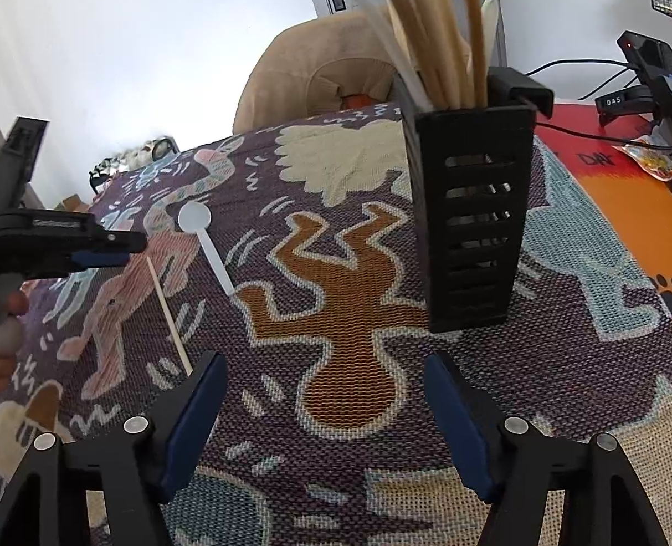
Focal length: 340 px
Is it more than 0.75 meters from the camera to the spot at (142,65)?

Yep.

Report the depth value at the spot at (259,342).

0.21 meters.

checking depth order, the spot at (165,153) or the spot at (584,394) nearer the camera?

The spot at (584,394).

